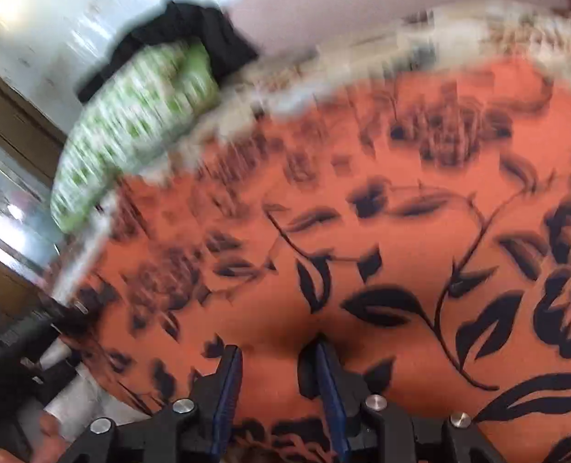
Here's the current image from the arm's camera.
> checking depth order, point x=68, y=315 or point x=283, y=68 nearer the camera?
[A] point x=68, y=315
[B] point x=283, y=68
A
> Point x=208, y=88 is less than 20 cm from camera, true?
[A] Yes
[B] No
B
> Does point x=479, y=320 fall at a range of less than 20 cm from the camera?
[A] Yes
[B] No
A
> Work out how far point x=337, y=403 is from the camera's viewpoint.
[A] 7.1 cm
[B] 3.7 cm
A
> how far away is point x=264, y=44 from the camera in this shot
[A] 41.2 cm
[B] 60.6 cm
A
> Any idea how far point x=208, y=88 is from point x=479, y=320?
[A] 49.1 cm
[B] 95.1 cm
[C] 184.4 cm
A
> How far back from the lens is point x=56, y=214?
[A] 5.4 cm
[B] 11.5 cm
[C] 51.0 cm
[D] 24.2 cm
C
